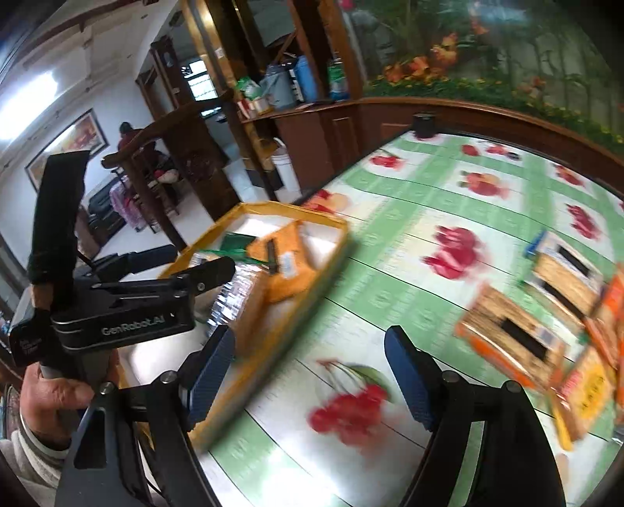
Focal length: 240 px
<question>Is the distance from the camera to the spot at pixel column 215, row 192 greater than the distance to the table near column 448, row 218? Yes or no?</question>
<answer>Yes</answer>
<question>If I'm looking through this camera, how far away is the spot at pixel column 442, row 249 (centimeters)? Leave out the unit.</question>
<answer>24.6</answer>
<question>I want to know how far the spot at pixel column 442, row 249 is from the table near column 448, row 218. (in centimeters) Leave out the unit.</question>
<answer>6.0</answer>
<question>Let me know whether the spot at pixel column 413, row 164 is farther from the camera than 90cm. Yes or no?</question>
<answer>No</answer>
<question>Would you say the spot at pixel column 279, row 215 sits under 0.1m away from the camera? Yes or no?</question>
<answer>No</answer>
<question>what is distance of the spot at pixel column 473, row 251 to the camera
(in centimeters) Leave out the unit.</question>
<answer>22.9</answer>
